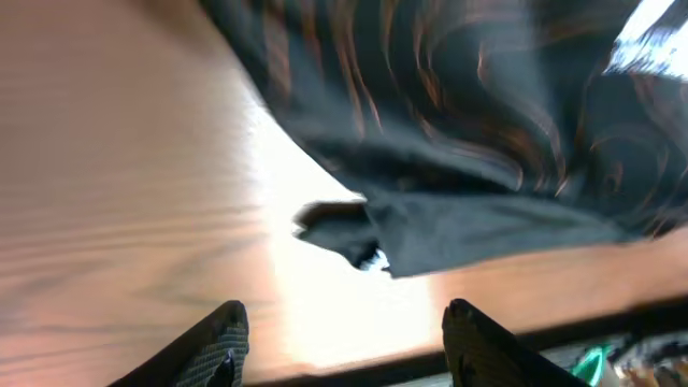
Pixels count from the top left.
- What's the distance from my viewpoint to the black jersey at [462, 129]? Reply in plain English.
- I'd estimate 6.2 inches.
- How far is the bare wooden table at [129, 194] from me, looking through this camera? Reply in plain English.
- Somewhere near 6.0 inches.
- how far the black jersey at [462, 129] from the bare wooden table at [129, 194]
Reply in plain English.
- I'd say 5.9 inches.
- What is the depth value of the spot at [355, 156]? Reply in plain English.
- The depth is 6.1 inches.
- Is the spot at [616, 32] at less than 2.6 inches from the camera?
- No
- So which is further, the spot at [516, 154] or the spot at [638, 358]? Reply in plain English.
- The spot at [638, 358], by depth.
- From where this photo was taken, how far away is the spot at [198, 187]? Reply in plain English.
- I'd say 6.1 inches.
